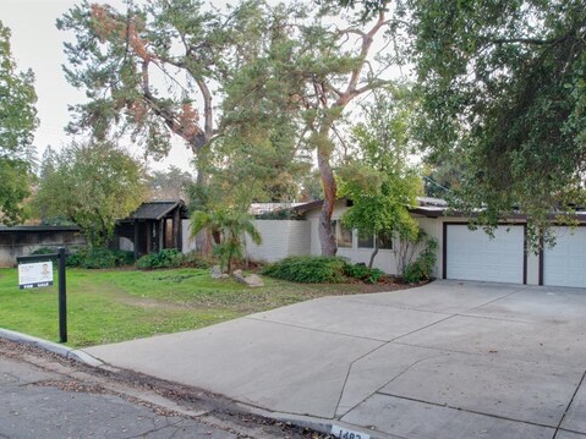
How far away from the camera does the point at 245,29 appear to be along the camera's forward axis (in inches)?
856

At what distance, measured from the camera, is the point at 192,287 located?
14.6 meters

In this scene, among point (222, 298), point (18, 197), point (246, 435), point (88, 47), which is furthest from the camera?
point (88, 47)

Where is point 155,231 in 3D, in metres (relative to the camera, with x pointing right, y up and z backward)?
(-6.13, -0.55, -23.99)

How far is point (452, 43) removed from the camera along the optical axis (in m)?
6.29

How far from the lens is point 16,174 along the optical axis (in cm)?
1777

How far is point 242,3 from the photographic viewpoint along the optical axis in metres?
21.8

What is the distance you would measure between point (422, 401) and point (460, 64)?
4.05 meters

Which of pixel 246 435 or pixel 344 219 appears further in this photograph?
pixel 344 219

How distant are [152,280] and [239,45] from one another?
435 inches

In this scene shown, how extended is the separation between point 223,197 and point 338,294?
27.3 feet

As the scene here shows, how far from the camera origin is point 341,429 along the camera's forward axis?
5.14m

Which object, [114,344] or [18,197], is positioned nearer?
[114,344]

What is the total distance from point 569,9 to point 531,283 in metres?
11.3

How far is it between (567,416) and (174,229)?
2046 centimetres

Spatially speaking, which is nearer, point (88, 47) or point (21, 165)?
point (21, 165)

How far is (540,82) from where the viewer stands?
6.48 meters

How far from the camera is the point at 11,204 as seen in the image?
59.3 feet

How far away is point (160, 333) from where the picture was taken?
9246 mm

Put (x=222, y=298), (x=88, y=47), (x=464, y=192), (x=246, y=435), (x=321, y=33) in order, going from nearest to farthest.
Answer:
(x=246, y=435), (x=464, y=192), (x=222, y=298), (x=321, y=33), (x=88, y=47)

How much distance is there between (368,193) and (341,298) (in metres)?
4.01

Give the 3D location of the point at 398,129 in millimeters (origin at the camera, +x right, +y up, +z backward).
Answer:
(3202, 2752, -16026)

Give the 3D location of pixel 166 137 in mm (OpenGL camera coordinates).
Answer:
(-5733, 3738, -24395)
